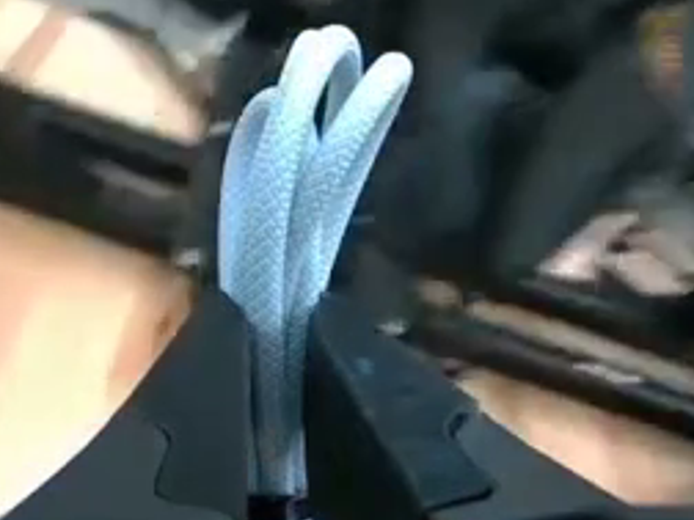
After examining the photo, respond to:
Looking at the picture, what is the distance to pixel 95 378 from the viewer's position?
390mm

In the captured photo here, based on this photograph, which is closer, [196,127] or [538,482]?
[538,482]

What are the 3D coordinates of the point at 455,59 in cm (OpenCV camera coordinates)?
(2.2, -4.2, 18.9)

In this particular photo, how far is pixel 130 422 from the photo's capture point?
0.234ft

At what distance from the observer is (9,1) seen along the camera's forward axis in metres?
0.532

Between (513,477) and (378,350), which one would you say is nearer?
(513,477)

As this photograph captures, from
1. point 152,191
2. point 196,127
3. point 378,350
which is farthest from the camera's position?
point 196,127

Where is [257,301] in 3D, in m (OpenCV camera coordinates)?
(-0.010, 0.005, 0.100)

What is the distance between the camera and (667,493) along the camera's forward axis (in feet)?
1.613

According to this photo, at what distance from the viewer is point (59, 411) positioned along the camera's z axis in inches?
14.69

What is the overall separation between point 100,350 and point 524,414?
0.221 meters

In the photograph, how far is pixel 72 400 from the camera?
379 mm

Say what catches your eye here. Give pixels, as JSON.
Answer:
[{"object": "small grey cable", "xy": [296, 229]}]

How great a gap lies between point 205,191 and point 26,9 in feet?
0.641

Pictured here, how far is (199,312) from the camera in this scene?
0.099 metres

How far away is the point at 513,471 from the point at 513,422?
1.383ft

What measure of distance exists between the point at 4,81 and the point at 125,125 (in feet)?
0.315

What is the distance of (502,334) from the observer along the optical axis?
1.635 feet
